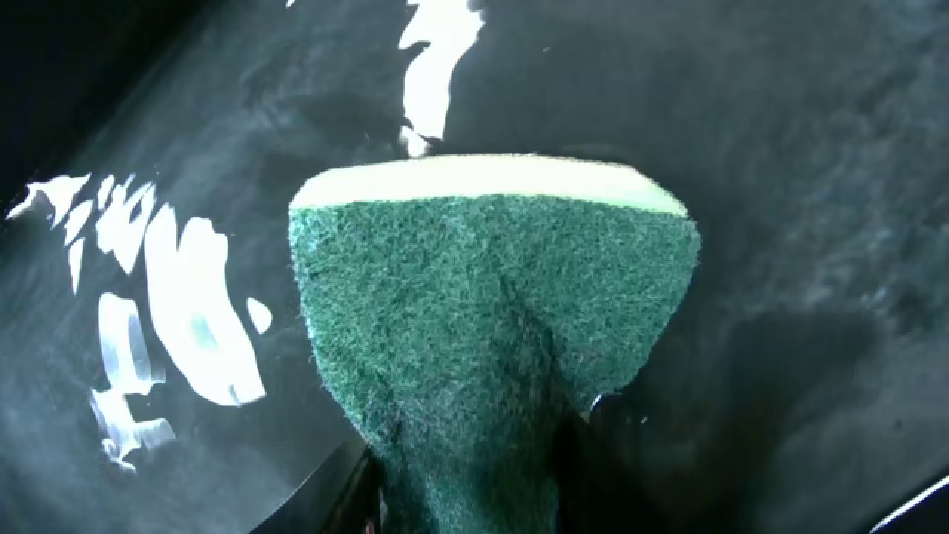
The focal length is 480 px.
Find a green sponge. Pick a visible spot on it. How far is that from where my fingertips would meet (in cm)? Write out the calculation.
Where the fingertips would meet: pixel (471, 438), depth ≈ 9.5 cm
Green sponge: pixel (493, 267), depth ≈ 6.6 cm
Forward = object depth - fingertip depth = 6.6 - 9.5 = -2.9 cm
Right of the fingertips ≈ 0.3 cm
Down from the fingertips ≈ -3.4 cm
Distance = sqrt(forward^2 + right^2 + down^2) = sqrt((-2.9)^2 + 0.3^2 + (-3.4)^2) = 4.5 cm
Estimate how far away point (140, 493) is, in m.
0.108
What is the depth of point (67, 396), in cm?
10.6
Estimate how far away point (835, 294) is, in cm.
9.2
